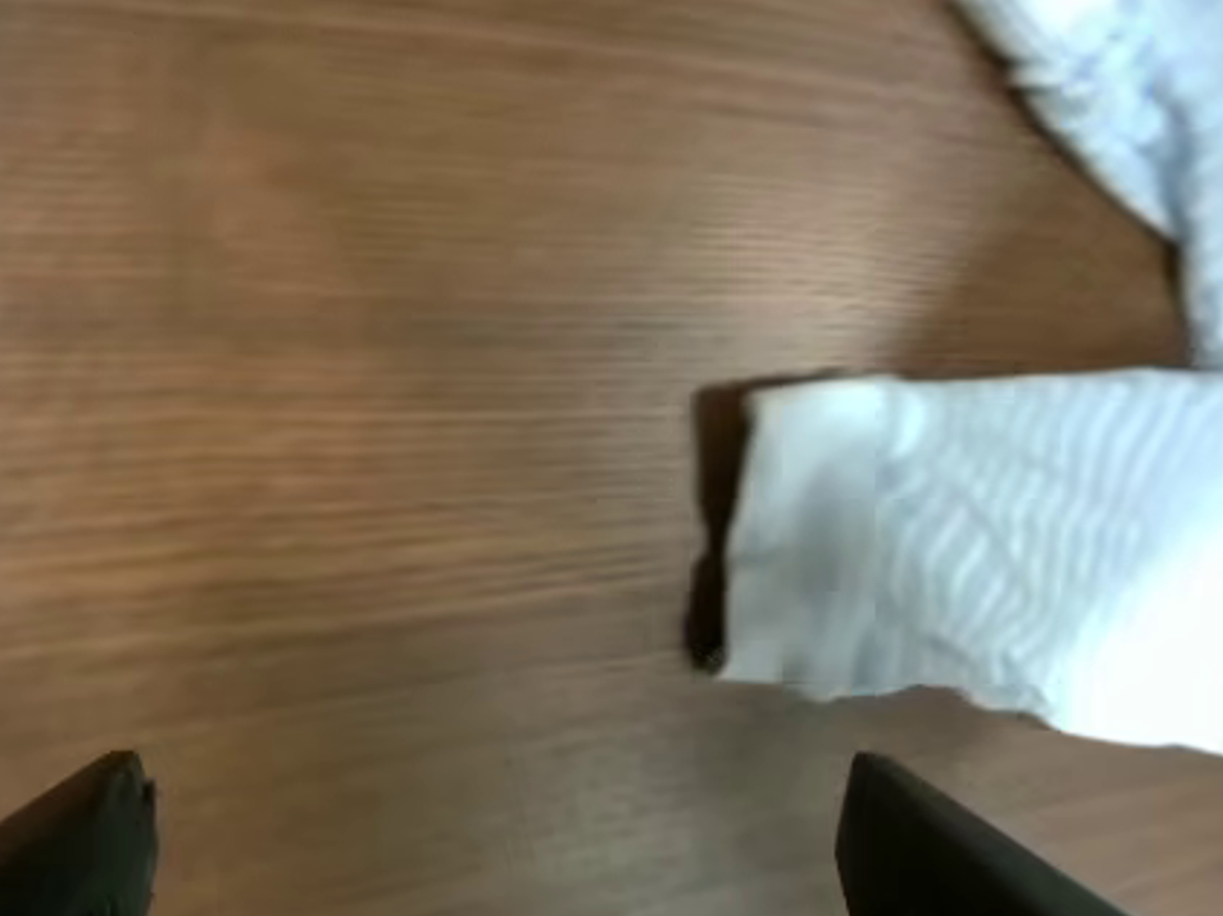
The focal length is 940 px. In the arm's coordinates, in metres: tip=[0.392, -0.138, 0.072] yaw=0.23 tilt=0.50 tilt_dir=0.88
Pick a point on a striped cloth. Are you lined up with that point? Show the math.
Striped cloth: at (1105, 549)
Where the gripper would land: (312, 579)
Offset right in the picture ≈ 0.222 m
Offset up in the picture ≈ -0.015 m (as if seen from straight overhead; perspective puts the point's pixel above the landing spot)
Picture right, in the arm's axes = (cos(yaw), sin(yaw)) = (cos(0.23), sin(0.23)) = (0.974, 0.228)
Picture up, in the arm's axes = (-sin(yaw), cos(yaw)) = (-0.228, 0.974)
Move = offset right × picture right + offset up × picture up = 0.222 × (0.974, 0.228) + (-0.015) × (-0.228, 0.974) = (0.220, 0.036) m
New position = tip + move = (0.392, -0.138) + (0.220, 0.036) = (0.612, -0.102) m
Length of the move = √(0.220² + 0.036²) = 0.223 m
Lined up (within 0.02 m)? 0.223 ≥ 0.02, so no
